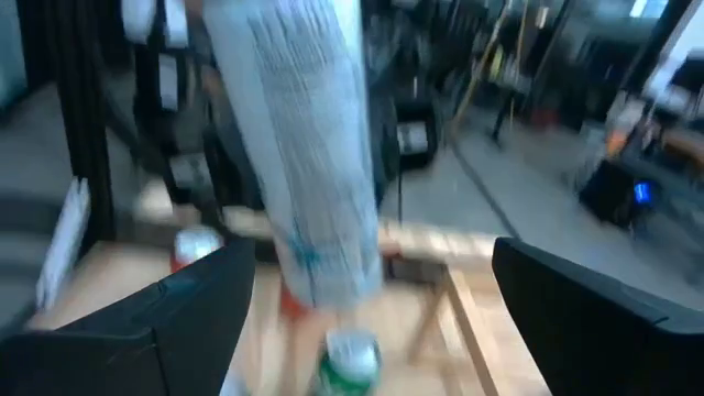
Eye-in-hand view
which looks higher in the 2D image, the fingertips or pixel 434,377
The fingertips.
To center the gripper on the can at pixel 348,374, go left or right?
left
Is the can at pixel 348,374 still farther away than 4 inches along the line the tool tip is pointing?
Yes.
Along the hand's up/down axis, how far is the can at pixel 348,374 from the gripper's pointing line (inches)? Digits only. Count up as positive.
-8.4
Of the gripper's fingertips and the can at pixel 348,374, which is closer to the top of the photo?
The gripper's fingertips.
